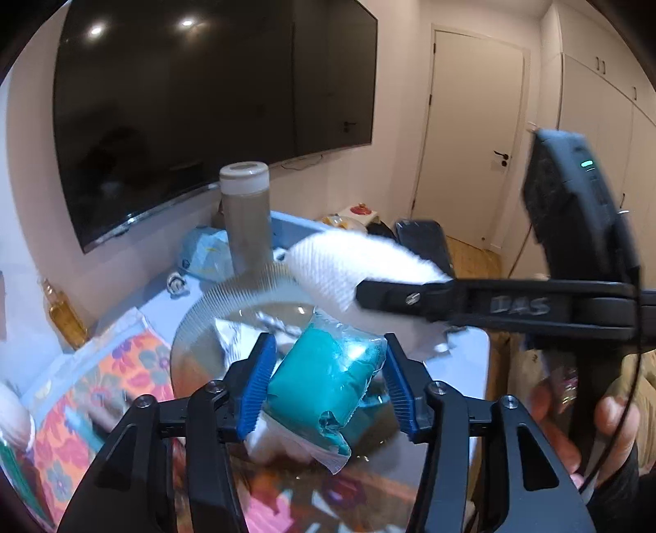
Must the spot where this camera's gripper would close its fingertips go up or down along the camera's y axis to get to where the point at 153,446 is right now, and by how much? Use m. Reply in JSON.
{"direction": "down", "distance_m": 0.017}

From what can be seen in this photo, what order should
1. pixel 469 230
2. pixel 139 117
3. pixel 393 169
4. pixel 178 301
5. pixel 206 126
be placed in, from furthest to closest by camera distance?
1. pixel 469 230
2. pixel 393 169
3. pixel 178 301
4. pixel 206 126
5. pixel 139 117

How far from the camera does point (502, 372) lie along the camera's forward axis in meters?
1.03

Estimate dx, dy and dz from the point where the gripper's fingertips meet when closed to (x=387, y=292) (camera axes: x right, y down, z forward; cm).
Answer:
(3.6, -2.4, 1.0)

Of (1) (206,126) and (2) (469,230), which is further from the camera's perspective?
(2) (469,230)

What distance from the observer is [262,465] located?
0.16 metres

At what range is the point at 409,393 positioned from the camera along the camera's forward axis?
7.8 cm

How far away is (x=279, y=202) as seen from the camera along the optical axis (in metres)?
0.71

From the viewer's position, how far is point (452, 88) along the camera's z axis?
4.992ft

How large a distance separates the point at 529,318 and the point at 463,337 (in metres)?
0.35

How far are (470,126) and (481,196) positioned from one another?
2.133ft

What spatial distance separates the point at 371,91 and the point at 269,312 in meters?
0.85

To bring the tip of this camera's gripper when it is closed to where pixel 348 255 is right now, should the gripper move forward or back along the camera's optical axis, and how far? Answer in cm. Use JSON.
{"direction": "forward", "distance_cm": 3.8}

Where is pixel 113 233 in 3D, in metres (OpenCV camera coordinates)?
(-0.272, -0.051, 0.237)

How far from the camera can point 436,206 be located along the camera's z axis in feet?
7.33

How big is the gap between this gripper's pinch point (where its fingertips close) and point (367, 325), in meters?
0.04

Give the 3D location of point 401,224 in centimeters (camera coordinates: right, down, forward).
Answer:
(10.6, -6.9, 33.5)

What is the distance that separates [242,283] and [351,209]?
89.8 centimetres

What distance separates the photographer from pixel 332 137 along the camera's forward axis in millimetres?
637

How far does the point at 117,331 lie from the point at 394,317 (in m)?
0.40

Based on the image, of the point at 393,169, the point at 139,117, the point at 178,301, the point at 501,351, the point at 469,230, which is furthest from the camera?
the point at 469,230

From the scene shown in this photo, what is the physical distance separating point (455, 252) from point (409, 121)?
3.974ft

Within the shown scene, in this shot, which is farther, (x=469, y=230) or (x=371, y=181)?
(x=469, y=230)

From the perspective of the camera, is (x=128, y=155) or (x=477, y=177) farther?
(x=477, y=177)

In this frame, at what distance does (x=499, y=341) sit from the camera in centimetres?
121.8

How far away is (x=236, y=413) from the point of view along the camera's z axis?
6.7 centimetres

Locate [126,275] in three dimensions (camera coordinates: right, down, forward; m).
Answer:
(-0.361, 0.003, 0.355)
